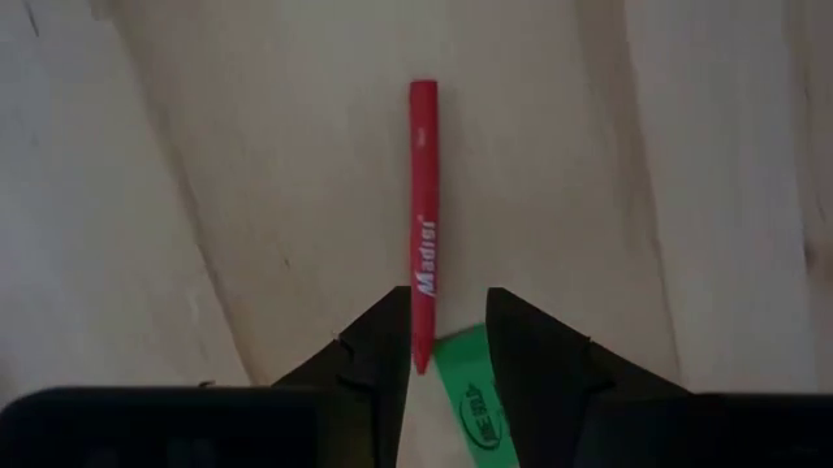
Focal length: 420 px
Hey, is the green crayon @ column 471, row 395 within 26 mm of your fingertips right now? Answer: No
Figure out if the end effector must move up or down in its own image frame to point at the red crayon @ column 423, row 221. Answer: Up
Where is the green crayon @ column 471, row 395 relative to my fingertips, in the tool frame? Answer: Right by 7 mm, down by 42 mm and forward by 17 mm
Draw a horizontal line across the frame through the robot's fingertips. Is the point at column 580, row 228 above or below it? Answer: Above
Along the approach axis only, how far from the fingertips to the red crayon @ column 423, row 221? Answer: 24 mm
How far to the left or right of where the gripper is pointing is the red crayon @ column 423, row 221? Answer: Left by 9 mm
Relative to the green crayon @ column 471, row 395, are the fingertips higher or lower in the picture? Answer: Higher
